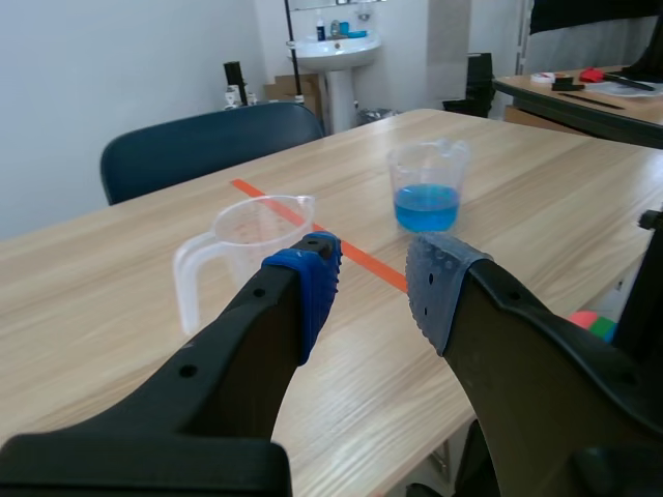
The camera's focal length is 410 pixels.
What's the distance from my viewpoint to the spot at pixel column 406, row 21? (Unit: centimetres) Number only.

241.6

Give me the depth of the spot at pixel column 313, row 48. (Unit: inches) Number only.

96.0

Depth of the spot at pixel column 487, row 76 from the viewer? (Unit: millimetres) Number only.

2407

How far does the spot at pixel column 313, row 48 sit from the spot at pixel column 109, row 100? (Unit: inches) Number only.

47.2

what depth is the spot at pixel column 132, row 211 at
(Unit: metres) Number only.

0.618

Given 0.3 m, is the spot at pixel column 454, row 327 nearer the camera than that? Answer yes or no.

Yes.

